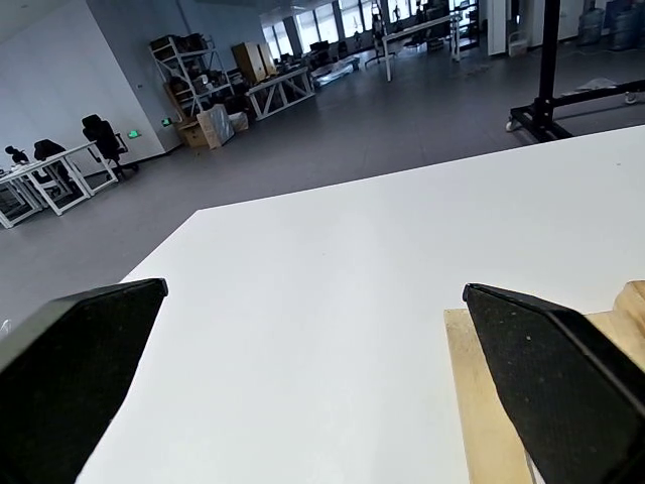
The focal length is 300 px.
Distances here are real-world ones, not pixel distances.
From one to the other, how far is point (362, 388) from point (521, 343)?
14.2cm

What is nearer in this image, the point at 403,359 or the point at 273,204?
the point at 403,359

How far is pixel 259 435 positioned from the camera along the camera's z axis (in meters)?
0.193

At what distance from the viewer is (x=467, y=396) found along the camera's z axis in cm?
16.1

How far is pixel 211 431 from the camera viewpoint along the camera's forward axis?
20.7 cm

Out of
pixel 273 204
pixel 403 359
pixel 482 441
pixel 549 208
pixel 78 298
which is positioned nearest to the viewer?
pixel 78 298

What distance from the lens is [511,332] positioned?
7.4cm

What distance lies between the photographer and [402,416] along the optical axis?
17.5cm

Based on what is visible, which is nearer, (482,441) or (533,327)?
(533,327)

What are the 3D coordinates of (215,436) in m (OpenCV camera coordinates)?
(-0.070, 0.113, 0.202)

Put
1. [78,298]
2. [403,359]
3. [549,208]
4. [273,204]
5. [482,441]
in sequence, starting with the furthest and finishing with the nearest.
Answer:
[273,204] → [549,208] → [403,359] → [482,441] → [78,298]

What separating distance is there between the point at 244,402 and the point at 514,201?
12.32 inches

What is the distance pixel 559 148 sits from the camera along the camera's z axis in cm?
36.7

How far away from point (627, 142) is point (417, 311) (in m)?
0.331

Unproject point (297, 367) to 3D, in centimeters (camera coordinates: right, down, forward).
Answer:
(-1.8, 7.6, 22.6)

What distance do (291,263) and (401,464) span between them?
0.737ft

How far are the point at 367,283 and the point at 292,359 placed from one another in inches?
3.73

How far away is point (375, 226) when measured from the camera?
1.153ft

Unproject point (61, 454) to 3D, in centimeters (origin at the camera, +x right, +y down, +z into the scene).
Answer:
(-4.9, 3.6, 5.7)

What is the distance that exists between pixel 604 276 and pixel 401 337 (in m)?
0.145

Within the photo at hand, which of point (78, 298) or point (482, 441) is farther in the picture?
point (482, 441)

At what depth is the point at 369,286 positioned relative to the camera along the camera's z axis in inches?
10.75

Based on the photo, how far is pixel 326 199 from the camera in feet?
1.480
